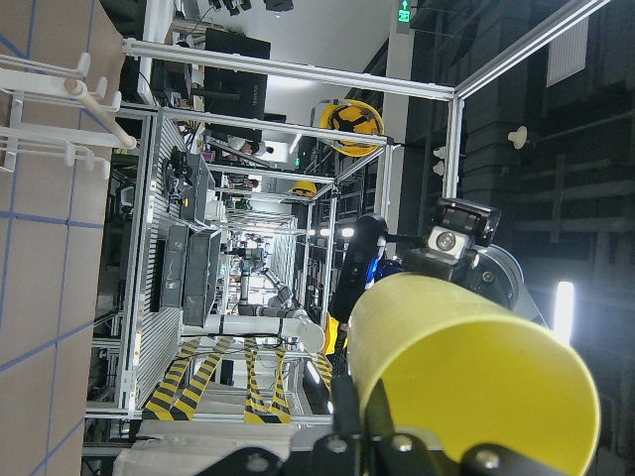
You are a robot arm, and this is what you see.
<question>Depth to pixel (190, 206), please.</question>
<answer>221.6 centimeters, roughly.</answer>
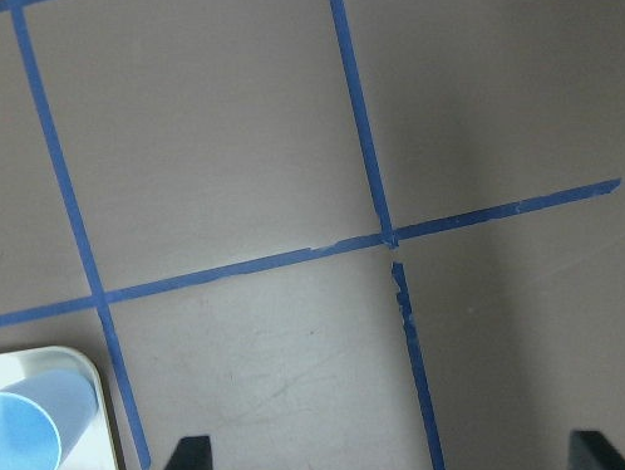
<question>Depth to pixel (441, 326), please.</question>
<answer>46.8 centimeters, roughly.</answer>
